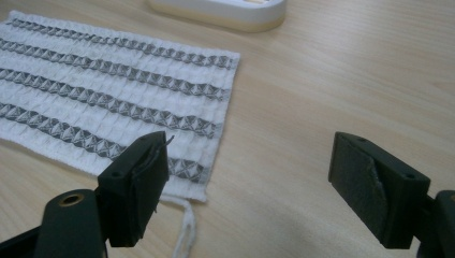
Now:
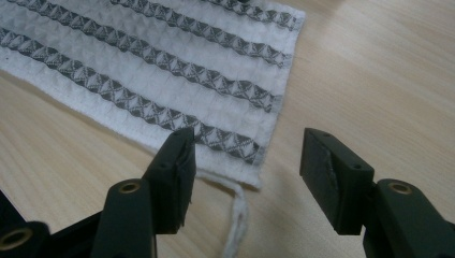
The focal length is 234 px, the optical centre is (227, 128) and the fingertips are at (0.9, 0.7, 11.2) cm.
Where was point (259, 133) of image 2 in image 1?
[203, 157]
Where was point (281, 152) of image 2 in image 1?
[223, 169]
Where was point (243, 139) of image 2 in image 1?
[188, 163]
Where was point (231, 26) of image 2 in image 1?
[179, 73]
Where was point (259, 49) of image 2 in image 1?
[202, 89]
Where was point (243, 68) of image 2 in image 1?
[189, 106]
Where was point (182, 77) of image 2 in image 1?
[140, 120]
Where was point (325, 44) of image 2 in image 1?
[262, 77]
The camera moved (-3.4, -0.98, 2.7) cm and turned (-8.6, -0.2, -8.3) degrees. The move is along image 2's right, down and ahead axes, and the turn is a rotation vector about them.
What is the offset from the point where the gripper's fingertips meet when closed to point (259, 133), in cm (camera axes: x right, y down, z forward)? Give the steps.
Same point in image 1: (203, 157)
Lens distortion: small
Without the rotation = (203, 157) rotated by (8.6, 0.2, 8.3) degrees = (203, 118)
Parallax in x = 203 − 259 = -56 px
Pixels from centre = 203 − 227 = -24 px
Depth = (focal length × move right − pixels from centre × move ahead) ÷ parallax = (234 × (-3.4) − (-24) × 2.7) ÷ (-56) = (-795.6 − (-64.8)) ÷ (-56) = -730.8 ÷ (-56) = 13.0 cm
Right of the camera = (x − centre x) × depth ÷ focal length = (259 − 227) × 13.0 ÷ 234 = 1.8 cm
Down from the camera = (y − centre y) × depth ÷ focal length = (133 − 128) × 13.0 ÷ 234 = 0.3 cm
From the fingertips = (right, down, depth) − fingertips = (1.8, 0.3, 13.0) − (0.9, 0.7, 11.2) = (0.9, -0.4, 1.8) cm
Between the fingers? no
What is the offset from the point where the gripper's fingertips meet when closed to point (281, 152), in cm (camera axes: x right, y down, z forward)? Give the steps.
Same point in image 1: (223, 169)
Lens distortion: small
Without the rotation = (223, 169) rotated by (8.6, 0.2, 8.3) degrees = (221, 133)
Parallax in x = 221 − 281 = -60 px
Pixels from centre = 221 − 227 = -6 px
Depth = (focal length × move right − pixels from centre × move ahead) ÷ parallax = (234 × (-3.4) − (-6) × 2.7) ÷ (-60) = (-795.6 − (-16.2)) ÷ (-60) = -779.4 ÷ (-60) = 13.0 cm
Right of the camera = (x − centre x) × depth ÷ focal length = (281 − 227) × 13.0 ÷ 234 = 3.0 cm
Down from the camera = (y − centre y) × depth ÷ focal length = (152 − 128) × 13.0 ÷ 234 = 1.3 cm
From the fingertips = (right, down, depth) − fingertips = (3.0, 1.3, 13.0) − (0.9, 0.7, 11.2) = (2.1, 0.6, 1.8) cm
Between the fingers? maybe
